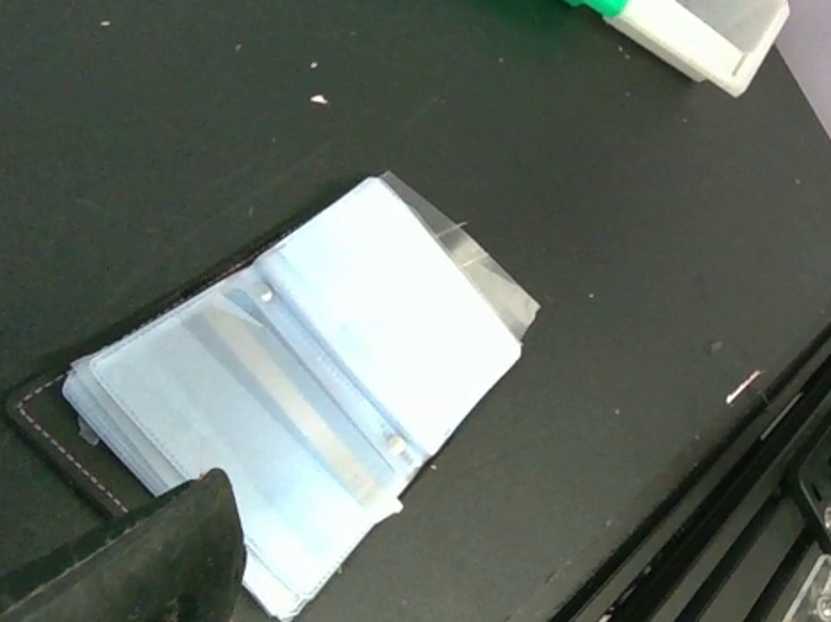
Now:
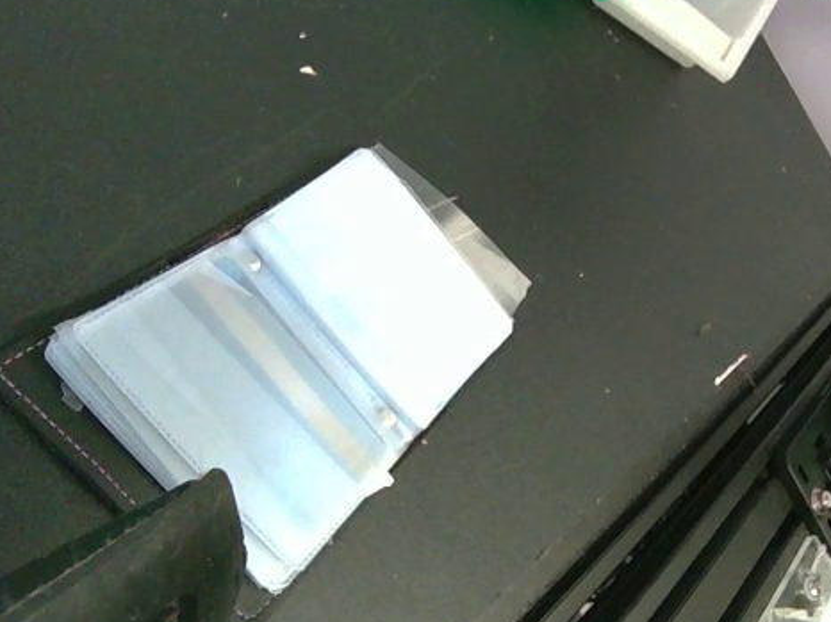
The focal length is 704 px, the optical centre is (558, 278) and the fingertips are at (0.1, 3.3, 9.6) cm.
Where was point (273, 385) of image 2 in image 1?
[284, 415]
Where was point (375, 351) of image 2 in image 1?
[384, 378]
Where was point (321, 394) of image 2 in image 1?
[331, 423]
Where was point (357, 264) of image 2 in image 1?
[366, 293]
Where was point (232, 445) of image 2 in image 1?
[244, 477]
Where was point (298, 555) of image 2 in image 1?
[308, 584]
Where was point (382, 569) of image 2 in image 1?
[391, 595]
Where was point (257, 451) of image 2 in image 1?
[268, 482]
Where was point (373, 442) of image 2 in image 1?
[382, 470]
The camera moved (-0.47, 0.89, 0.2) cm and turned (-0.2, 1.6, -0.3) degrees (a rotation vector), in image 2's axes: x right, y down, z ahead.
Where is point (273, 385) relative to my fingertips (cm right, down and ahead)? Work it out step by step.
Match in image 1: (284, 415)
Lens distortion: small
Corrected for the turn = (284, 415) rotated by (0.2, -1.6, 0.3) degrees = (261, 412)
Parallax in y = 412 − 385 = 27 px
Pixels from centre = 412 − 278 = 134 px
Depth = (focal length × move down − pixels from centre × move ahead) ÷ parallax = (704 × 0.89 − 134 × 0.2) ÷ 27 = (626.56 − 26.8) ÷ 27 = 599.76 ÷ 27 = 22.2 cm
Right of the camera = (x − centre x) × depth ÷ focal length = (273 − 558) × 22.2 ÷ 704 = -9.0 cm
Down from the camera = (y − centre y) × depth ÷ focal length = (385 − 278) × 22.2 ÷ 704 = 3.4 cm
From the fingertips = (right, down, depth) − fingertips = (-9.0, 3.4, 22.2) − (0.1, 3.3, 9.6) = (-9.1, 0.1, 12.6) cm
Between the fingers? no
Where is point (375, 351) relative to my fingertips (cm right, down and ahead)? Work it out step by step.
Match in image 1: (384, 378)
Lens distortion: small
Corrected for the turn = (384, 378) rotated by (0.2, -1.6, 0.3) degrees = (363, 375)
Parallax in y = 375 − 351 = 24 px
Pixels from centre = 375 − 278 = 97 px
Depth = (focal length × move down − pixels from centre × move ahead) ÷ parallax = (704 × 0.89 − 97 × 0.2) ÷ 24 = (626.56 − 19.4) ÷ 24 = 607.16 ÷ 24 = 25.3 cm
Right of the camera = (x − centre x) × depth ÷ focal length = (375 − 558) × 25.3 ÷ 704 = -6.6 cm
Down from the camera = (y − centre y) × depth ÷ focal length = (351 − 278) × 25.3 ÷ 704 = 2.6 cm
From the fingertips = (right, down, depth) − fingertips = (-6.6, 2.6, 25.3) − (0.1, 3.3, 9.6) = (-6.7, -0.7, 15.7) cm
Between the fingers? no
